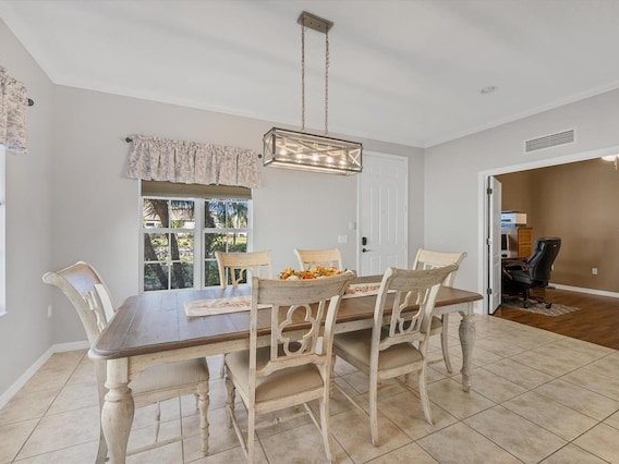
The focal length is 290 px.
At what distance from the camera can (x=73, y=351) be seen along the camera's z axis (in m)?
2.97

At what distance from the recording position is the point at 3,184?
2125 mm

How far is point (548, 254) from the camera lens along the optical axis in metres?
4.50

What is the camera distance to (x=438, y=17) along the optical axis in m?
2.07

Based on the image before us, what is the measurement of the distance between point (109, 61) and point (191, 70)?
69 cm

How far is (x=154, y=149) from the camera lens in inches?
124

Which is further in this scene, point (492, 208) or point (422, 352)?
point (492, 208)

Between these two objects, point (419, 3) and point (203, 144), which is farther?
point (203, 144)

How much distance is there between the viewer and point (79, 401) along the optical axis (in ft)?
6.93

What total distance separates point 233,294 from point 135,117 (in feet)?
7.87

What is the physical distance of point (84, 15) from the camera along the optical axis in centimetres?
207

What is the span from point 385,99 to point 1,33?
10.9 ft

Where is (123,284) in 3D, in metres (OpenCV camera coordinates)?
(-2.00, 0.57, 3.16)

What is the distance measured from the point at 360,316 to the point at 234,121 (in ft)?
9.65

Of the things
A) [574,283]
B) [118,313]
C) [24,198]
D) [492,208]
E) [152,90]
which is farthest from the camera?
[574,283]

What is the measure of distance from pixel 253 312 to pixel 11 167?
7.69 ft

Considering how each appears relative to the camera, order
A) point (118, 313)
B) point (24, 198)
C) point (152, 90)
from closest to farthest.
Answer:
point (118, 313) < point (24, 198) < point (152, 90)

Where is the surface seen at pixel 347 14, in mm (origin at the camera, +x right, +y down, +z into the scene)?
(264, -1520, 2037)

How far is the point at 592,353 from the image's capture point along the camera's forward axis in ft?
9.55

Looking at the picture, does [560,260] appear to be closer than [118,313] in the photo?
No

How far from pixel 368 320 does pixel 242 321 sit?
753mm

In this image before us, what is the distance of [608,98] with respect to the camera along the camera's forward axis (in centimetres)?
305

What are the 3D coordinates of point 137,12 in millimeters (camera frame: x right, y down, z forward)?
(-1191, -1527, 2032)
